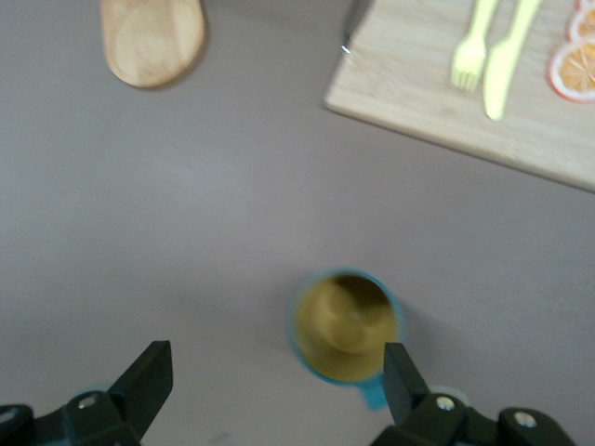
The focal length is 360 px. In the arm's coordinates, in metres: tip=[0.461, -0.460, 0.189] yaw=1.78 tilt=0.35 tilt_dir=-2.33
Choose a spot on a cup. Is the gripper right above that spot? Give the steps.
Cup: pixel (344, 315)
Going straight down, the gripper lands at: (331, 329)
Gap right in the picture ≈ 0.013 m
Gap up in the picture ≈ 0.013 m
Picture right, in the arm's axes = (cos(yaw), sin(yaw)) = (cos(1.78), sin(1.78)) = (-0.208, 0.978)
Picture up, in the arm's axes = (-sin(yaw), cos(yaw)) = (-0.978, -0.208)
Move = gap right × picture right + gap up × picture up = 0.013 × (-0.208, 0.978) + 0.013 × (-0.978, -0.208) = (-0.015, 0.010) m
Target = tip + move = (0.461, -0.460) + (-0.015, 0.010) = (0.446, -0.450) m
Distance to move = √((-0.015)² + 0.010²) = 0.018 m
Lined up (within 0.02 m)? 0.018 < 0.02, so yes
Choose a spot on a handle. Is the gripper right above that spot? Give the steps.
Handle: pixel (484, 16)
Going straight down, the gripper lands at: (331, 329)
Gap right in the picture ≈ 0.164 m
Gap up in the picture ≈ 0.297 m
Picture right, in the arm's axes = (cos(yaw), sin(yaw)) = (cos(1.78), sin(1.78)) = (-0.208, 0.978)
Picture up, in the arm's axes = (-sin(yaw), cos(yaw)) = (-0.978, -0.208)
Move = gap right × picture right + gap up × picture up = 0.164 × (-0.208, 0.978) + 0.297 × (-0.978, -0.208) = (-0.325, 0.099) m
Target = tip + move = (0.461, -0.460) + (-0.325, 0.099) = (0.136, -0.361) m
Distance to move = √((-0.325)² + 0.099²) = 0.340 m
Lined up (within 0.02 m)? 0.340 ≥ 0.02, so no
